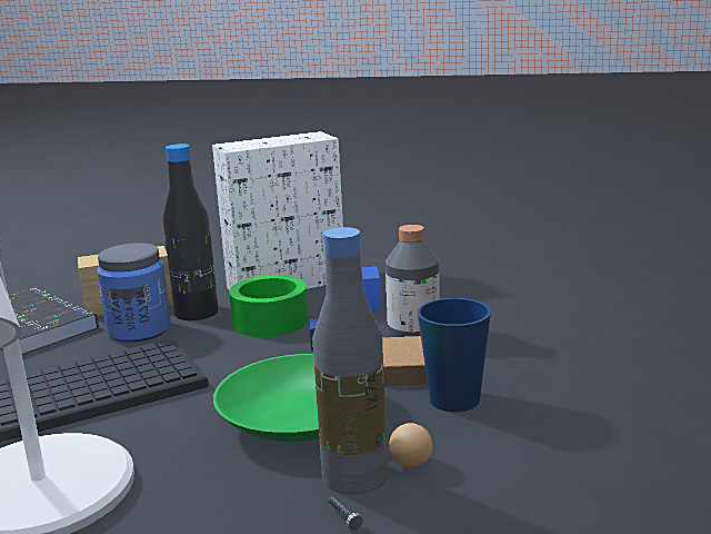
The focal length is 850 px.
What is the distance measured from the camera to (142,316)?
1.073 meters

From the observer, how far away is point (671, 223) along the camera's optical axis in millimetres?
1466

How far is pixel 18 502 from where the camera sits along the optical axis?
0.728 metres

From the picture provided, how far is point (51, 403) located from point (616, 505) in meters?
0.575

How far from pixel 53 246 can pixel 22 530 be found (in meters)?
0.893

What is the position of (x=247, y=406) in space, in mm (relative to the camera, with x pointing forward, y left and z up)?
(889, 113, -146)

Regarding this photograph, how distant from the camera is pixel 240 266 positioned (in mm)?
1187

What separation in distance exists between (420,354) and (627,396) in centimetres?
22.6

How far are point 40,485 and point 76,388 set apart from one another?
0.193m

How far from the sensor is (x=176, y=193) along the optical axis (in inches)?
43.42

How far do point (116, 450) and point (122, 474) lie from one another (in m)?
0.046

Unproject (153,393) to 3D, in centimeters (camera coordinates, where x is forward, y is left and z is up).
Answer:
(92.6, 21.9, -13.7)

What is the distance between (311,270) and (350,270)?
54.3cm

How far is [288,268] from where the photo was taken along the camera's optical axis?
1.218 meters

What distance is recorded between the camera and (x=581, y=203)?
161.6cm

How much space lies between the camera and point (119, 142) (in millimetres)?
2465

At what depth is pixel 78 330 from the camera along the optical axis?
1119 millimetres

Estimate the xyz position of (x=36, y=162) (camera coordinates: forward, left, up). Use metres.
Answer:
(2.238, 0.839, 0.273)
